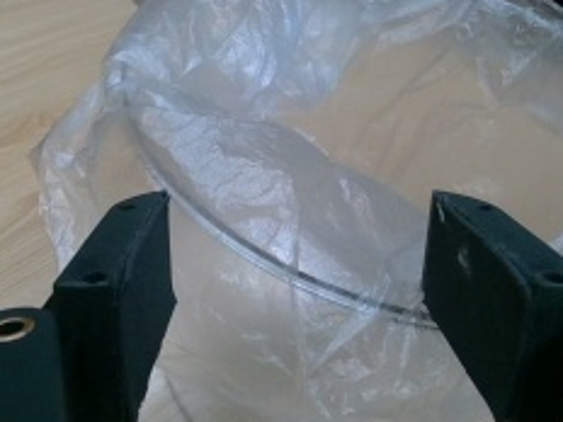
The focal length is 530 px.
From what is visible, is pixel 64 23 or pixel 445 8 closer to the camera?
pixel 445 8

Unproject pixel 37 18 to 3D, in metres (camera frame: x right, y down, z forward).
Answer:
(-0.206, -0.163, 0.429)

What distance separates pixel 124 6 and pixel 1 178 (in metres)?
0.227

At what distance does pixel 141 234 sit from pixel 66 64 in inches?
14.29

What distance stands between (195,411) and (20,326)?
192 mm

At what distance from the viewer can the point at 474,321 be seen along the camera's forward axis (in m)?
0.086

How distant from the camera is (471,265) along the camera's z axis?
87 mm

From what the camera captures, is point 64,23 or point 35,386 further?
point 64,23

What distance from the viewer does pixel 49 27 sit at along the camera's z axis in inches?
16.67

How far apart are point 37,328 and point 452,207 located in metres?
0.070

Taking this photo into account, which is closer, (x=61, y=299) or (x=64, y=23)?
(x=61, y=299)

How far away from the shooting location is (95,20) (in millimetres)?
440

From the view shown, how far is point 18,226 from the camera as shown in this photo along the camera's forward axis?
288 mm

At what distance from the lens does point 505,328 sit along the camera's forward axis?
0.252ft

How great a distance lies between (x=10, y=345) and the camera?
61 millimetres

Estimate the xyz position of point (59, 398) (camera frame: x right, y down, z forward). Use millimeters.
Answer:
(-23, 19, 53)

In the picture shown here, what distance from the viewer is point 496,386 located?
80 mm
